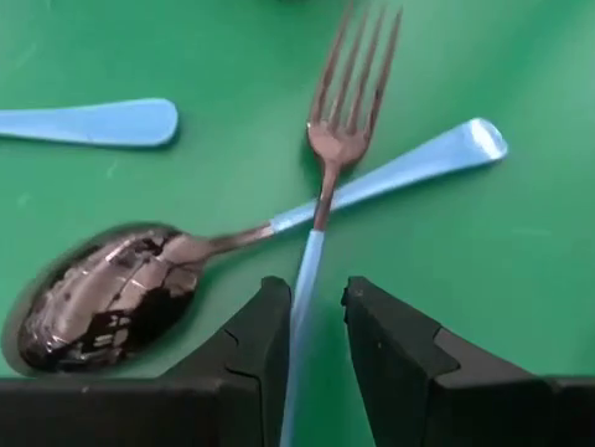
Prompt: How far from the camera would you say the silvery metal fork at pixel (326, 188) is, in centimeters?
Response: It's roughly 12.2 centimeters from the lens.

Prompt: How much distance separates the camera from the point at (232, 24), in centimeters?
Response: Maybe 14.7 centimeters.

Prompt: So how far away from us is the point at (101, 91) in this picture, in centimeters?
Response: That's 12.5 centimeters.

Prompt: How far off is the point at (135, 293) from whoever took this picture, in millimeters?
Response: 98 millimeters or so.

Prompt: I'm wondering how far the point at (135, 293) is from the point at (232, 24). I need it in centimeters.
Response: Roughly 10.4 centimeters in a straight line.

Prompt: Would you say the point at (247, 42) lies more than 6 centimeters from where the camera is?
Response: yes

